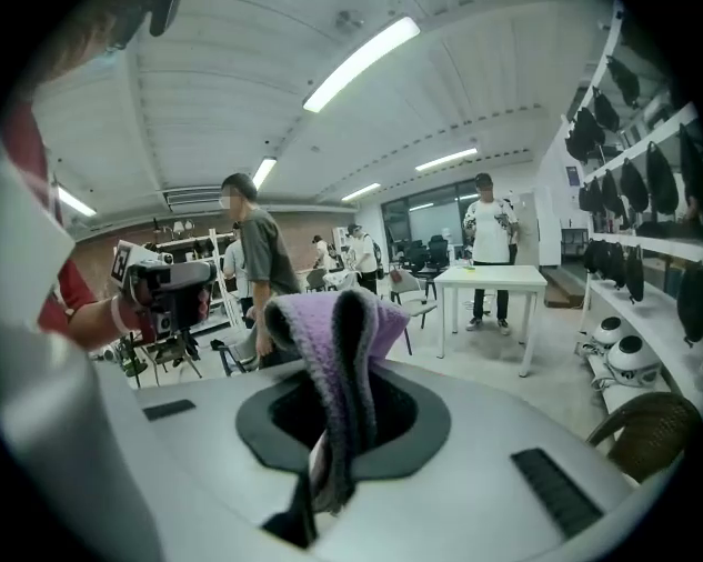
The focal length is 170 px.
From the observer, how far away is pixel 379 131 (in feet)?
6.864

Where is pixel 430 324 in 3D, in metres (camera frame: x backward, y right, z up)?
(-2.027, 1.022, -0.574)

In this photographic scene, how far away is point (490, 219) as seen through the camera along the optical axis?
131.2 cm

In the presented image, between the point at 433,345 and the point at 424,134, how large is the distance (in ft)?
10.728

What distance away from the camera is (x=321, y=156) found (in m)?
2.626

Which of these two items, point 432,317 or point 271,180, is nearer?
point 432,317

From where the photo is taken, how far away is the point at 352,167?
3.252 metres

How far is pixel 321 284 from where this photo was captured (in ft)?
11.747

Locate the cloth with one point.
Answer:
(328, 329)

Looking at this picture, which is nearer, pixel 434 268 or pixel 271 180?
pixel 271 180

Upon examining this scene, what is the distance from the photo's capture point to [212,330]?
9.260ft

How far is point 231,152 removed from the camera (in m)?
1.804

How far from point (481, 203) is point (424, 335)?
5.149 feet

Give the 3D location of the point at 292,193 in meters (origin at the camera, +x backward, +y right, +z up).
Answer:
(-4.163, -1.636, 2.418)

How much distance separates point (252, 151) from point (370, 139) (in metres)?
1.937

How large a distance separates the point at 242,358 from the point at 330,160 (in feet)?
11.430

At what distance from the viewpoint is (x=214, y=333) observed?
264.4 centimetres

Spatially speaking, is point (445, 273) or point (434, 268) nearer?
point (445, 273)
